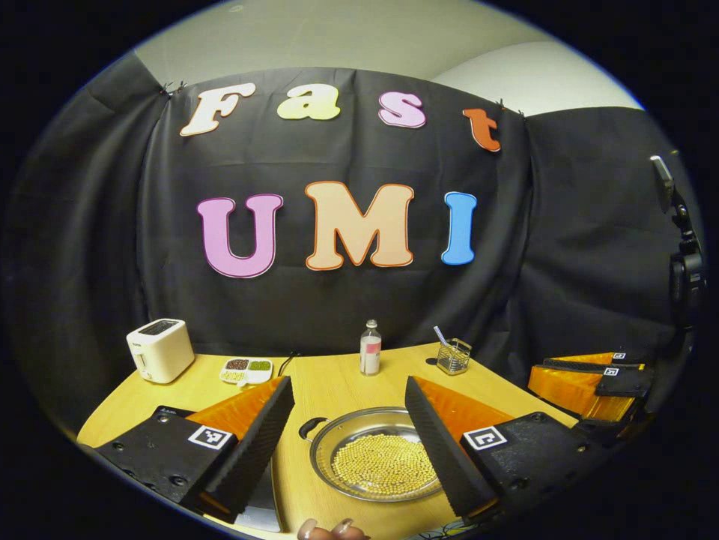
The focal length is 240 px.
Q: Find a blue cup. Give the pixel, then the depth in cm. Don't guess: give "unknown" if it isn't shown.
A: unknown
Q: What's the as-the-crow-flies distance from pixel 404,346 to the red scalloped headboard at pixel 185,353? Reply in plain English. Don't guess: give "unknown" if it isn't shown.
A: unknown
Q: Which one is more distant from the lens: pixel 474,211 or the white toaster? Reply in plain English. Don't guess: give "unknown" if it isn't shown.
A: The more distant is pixel 474,211.
